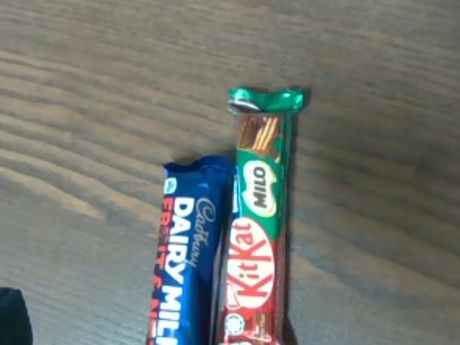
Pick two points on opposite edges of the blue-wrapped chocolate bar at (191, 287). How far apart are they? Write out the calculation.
Real size ≈ 2.8 cm
Endpoints: (153, 283), (213, 290)
Size in the image = √((213 - 153)² + (290 - 283)²) = 60 px
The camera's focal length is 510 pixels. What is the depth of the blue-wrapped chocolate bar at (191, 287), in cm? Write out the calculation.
Depth = focal length × real size / size in the image = 510 × 2.8 / 60 = 23.8 cm
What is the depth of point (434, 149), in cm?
26.0
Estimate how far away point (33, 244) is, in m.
0.27
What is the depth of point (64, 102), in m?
0.30
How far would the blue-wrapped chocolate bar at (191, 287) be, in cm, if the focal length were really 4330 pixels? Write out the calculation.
Depth = focal length × real size / size in the image = 4330 × 2.8 / 60 = 202.1 cm
